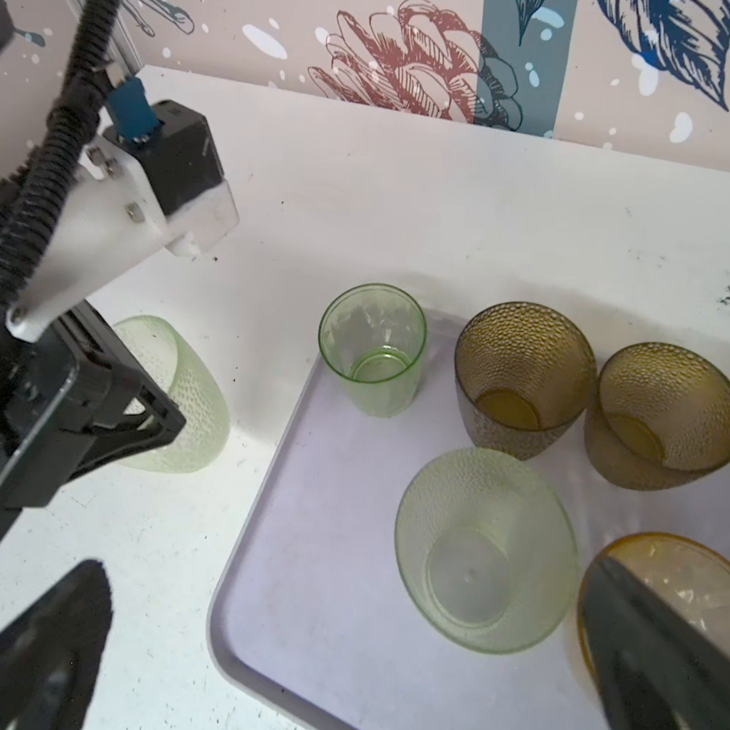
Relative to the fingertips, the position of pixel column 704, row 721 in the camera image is lower.
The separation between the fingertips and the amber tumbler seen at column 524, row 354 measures 26.4 cm.
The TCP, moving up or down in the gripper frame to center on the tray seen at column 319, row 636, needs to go 22.4 cm down.
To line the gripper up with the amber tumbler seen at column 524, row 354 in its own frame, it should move 12.3 cm right and 8.8 cm down.
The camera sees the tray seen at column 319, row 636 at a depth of 30.3 cm.
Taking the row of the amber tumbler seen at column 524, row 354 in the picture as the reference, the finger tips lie below it.
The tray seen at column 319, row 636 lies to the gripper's left.
